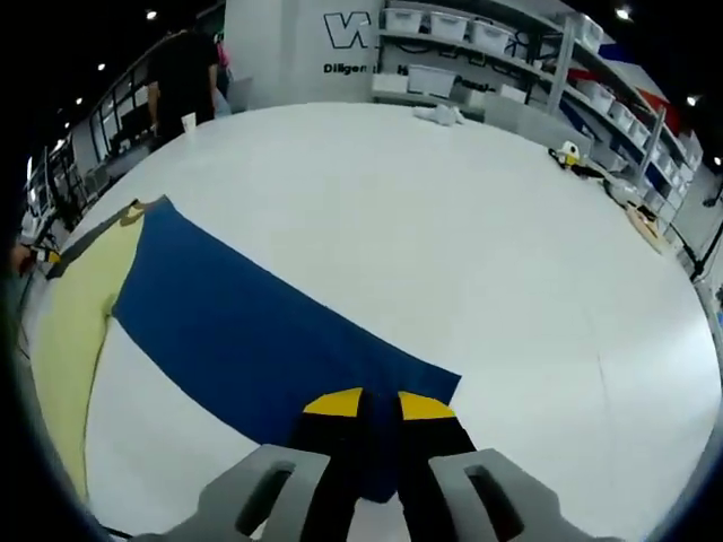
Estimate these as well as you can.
The camera sees the point at <298, 140> at a depth of 0.397m.
As the crow flies, the point at <279, 267> to the point at <388, 329> is 0.102m.
In camera coordinates, the point at <279, 267> has a depth of 0.187m.
The vector from the point at <538, 346> to the point at <298, 140> has a length of 0.496m.
The distance separating the point at <281, 302> and the point at <435, 340> is roughly 0.106m.
The range from the camera to the point at <281, 302> is 0.152m.
